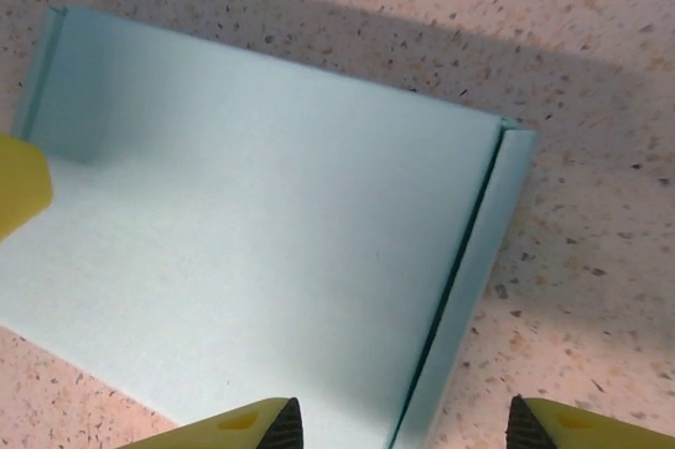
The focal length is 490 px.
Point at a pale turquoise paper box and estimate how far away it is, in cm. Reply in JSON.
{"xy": [268, 225], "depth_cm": 12.5}
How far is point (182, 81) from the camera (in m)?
0.135
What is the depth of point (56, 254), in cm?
14.4
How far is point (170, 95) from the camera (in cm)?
13.6
